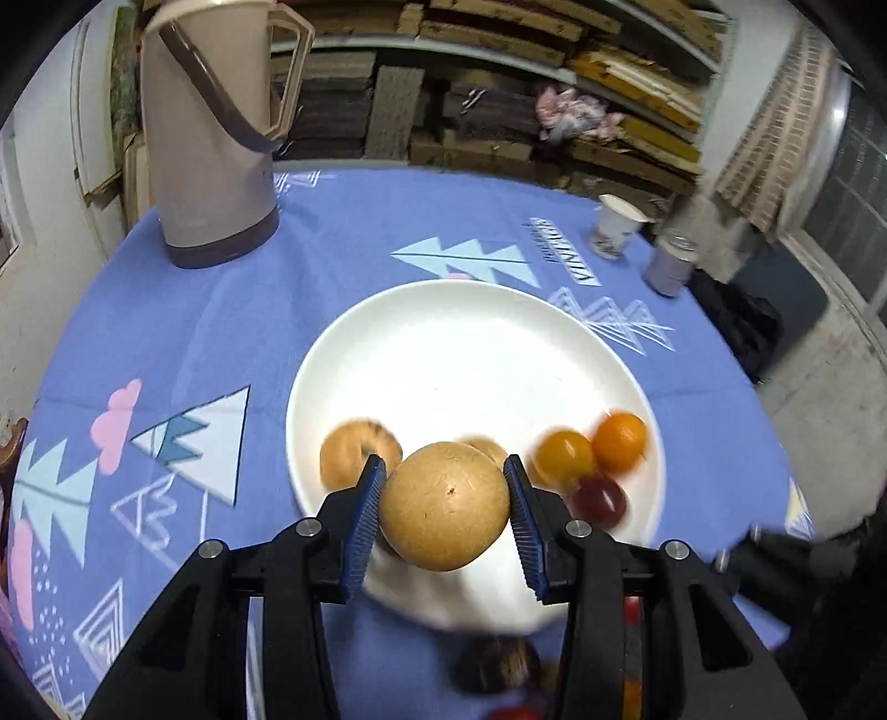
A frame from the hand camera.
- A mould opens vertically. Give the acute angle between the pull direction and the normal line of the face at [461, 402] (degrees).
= 2
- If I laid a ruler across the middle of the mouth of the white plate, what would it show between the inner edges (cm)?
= 24.6
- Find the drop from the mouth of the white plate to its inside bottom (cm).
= 3.1
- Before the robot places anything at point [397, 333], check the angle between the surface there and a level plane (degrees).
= 29
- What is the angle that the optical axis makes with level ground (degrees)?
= 49
